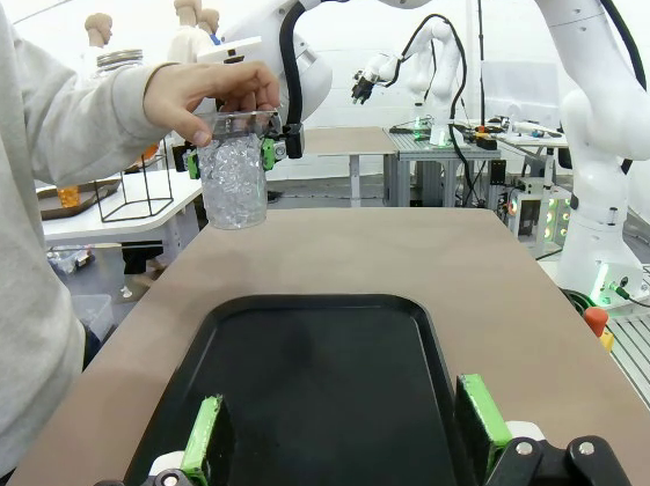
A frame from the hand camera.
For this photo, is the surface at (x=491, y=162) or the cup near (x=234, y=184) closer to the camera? cup near (x=234, y=184)
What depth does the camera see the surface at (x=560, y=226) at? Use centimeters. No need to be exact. 254
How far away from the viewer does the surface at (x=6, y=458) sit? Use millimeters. 324
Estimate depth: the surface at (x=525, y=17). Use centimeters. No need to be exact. 340
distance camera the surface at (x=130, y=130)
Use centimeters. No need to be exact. 38
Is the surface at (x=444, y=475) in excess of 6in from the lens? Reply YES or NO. YES
